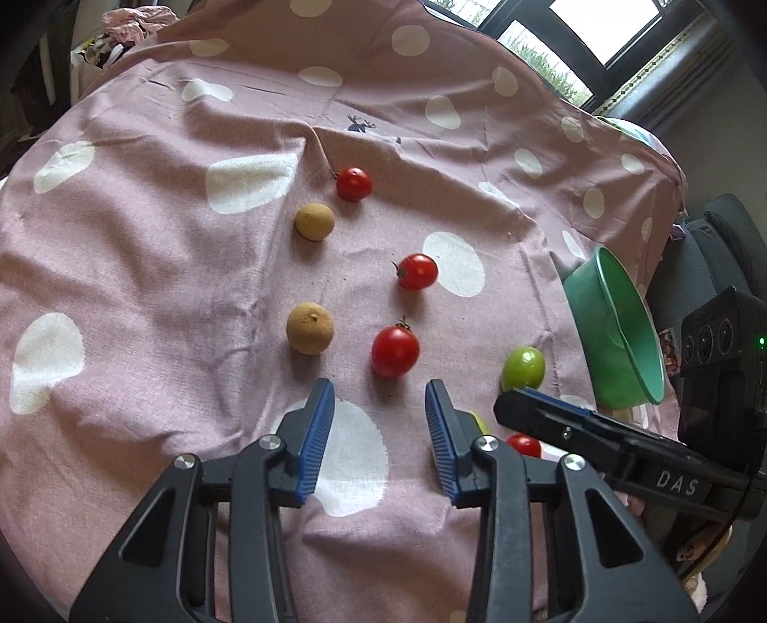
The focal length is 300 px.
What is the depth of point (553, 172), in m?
0.48
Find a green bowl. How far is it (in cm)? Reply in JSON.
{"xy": [616, 329], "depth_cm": 20.5}
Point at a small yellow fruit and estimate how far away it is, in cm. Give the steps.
Pixel: (310, 329)
Edges: (310, 302), (310, 354)
Size in the image = 354 − 302 = 52 px
Physical size ≈ 2.7 cm
Depth = focal length × physical size / size in the image = 300 × 2.7 / 52 = 15.6 cm
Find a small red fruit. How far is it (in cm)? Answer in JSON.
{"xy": [353, 182], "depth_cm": 21.7}
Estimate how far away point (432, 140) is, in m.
0.32
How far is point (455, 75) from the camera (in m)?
0.38
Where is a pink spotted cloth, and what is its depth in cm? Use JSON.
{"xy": [156, 267], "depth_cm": 13.0}
